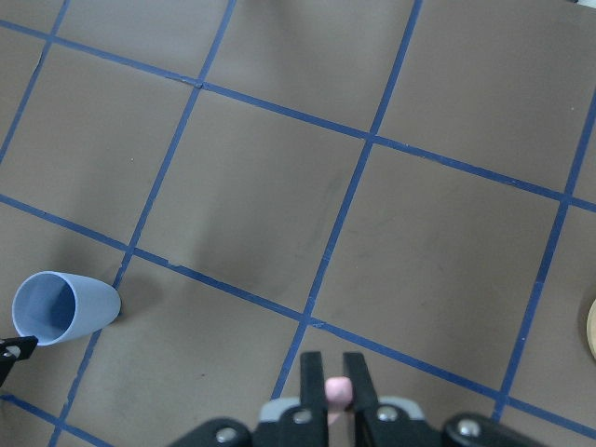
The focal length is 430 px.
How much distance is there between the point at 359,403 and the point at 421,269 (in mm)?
406

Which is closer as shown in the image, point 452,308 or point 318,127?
point 452,308

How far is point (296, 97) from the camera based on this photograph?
556 mm

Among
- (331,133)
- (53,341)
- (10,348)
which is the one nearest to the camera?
(10,348)

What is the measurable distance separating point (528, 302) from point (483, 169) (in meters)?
0.161

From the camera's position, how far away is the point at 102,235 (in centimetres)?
57.0

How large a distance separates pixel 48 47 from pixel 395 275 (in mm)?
580

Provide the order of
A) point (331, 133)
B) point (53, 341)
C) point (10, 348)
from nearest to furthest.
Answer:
point (10, 348) < point (53, 341) < point (331, 133)

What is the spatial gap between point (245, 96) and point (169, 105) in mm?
106

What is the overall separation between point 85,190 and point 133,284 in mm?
147

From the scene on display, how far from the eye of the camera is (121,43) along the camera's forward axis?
601 millimetres

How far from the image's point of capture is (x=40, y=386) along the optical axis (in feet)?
1.826

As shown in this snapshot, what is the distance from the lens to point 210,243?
0.548 meters

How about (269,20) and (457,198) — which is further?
(269,20)

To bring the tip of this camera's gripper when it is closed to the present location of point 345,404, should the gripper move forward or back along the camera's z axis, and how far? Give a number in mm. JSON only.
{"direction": "back", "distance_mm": 21}

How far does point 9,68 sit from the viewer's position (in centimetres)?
62.1

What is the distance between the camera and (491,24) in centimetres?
53.3

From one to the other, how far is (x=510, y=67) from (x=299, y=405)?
0.533 meters

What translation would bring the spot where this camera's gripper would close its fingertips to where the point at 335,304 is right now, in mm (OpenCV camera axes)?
(28, 41, 358)

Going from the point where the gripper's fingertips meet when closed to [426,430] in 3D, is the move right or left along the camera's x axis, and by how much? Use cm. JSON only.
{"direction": "right", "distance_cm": 2.1}

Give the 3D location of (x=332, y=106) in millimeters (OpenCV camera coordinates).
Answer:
(37, -145, 548)

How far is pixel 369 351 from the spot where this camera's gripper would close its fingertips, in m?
0.365

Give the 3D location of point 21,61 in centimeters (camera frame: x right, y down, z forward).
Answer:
(-40.8, -23.0, 62.0)

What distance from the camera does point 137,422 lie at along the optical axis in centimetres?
53.3

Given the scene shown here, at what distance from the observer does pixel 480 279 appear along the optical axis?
0.499m

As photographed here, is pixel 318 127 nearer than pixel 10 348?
No

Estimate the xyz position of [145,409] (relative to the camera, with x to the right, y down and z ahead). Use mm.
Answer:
(-196, 234, 534)
